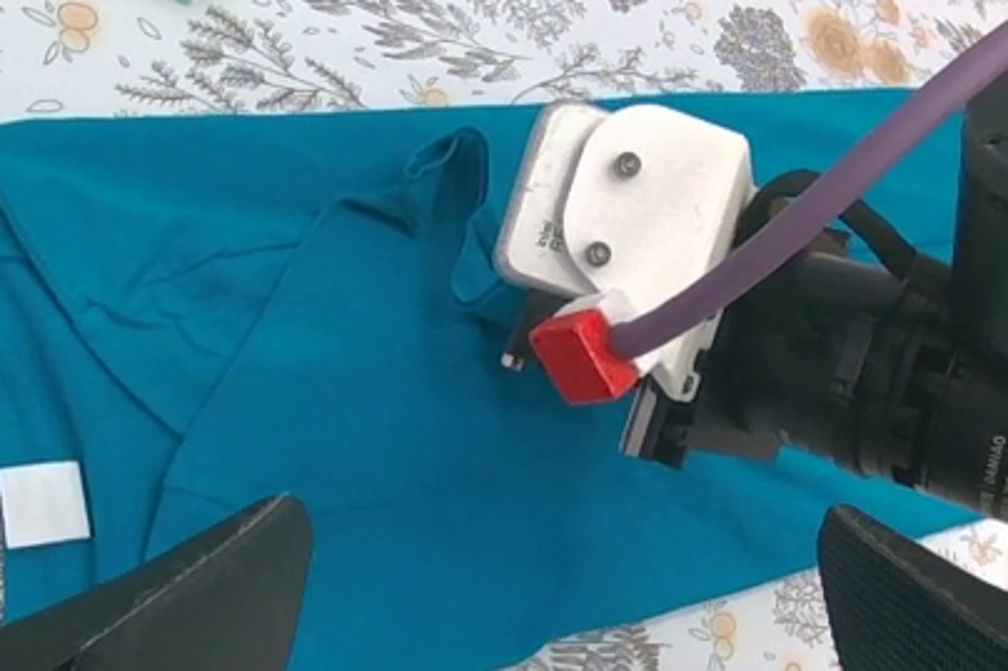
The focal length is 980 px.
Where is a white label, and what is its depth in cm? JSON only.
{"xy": [43, 495], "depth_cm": 30.9}
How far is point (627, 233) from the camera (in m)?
0.209
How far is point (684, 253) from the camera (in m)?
0.209
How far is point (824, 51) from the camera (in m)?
0.540
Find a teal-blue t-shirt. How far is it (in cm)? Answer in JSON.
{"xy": [220, 310], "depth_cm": 34.9}
